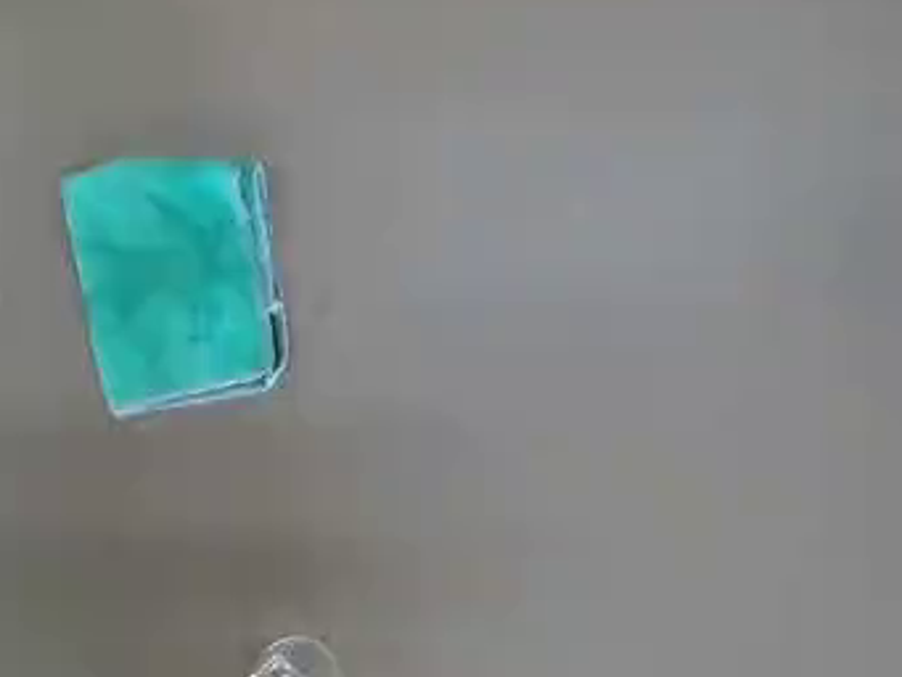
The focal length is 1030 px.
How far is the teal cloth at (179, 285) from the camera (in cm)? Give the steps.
Physical size: about 14.6 cm
Edge pixels: (158, 159), (198, 399)
Apparent size = sqrt((198 - 158)^2 + (399 - 159)^2) = 243 px
Depth = focal length * physical size / apparent size = 1030 * 14.6 / 243 = 61.9 cm
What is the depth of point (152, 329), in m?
0.618
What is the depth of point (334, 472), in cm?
64.1
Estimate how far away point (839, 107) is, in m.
0.638
